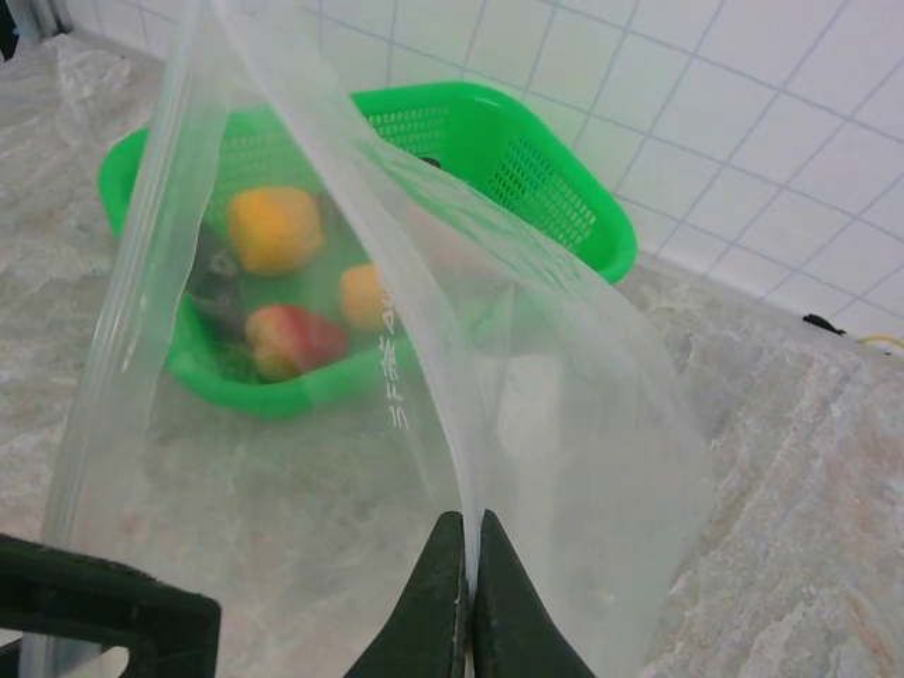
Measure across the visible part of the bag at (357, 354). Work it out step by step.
Actual span ≈ 48.8 cm
Opposite edges: (102, 312), (684, 408)
Span in the image = sqrt((684 - 102)^2 + (408 - 312)^2) = 590 px
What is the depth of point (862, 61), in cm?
43.2
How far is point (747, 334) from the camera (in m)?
0.565
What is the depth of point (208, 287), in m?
0.433
